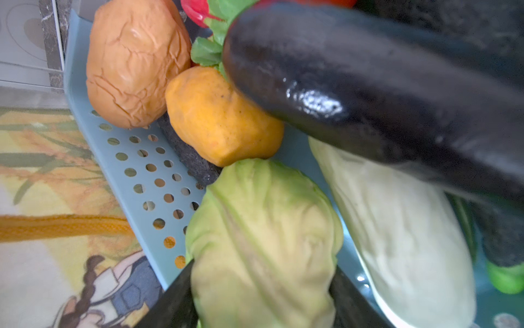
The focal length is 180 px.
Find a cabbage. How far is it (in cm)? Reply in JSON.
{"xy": [264, 237], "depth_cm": 7.2}
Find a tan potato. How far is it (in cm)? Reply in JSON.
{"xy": [140, 42], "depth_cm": 11.3}
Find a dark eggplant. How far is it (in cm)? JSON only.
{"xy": [390, 90], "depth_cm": 5.0}
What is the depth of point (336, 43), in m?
0.054
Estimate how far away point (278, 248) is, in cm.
7.0
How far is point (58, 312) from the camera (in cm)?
10.6
